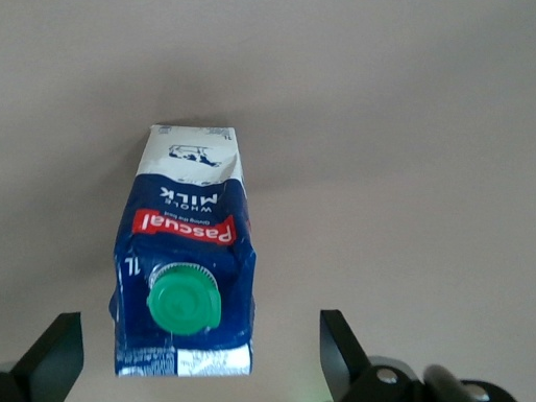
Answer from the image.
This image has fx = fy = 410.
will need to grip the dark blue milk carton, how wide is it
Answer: 7.1 centimeters
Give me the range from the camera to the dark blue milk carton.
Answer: 19.0 centimeters
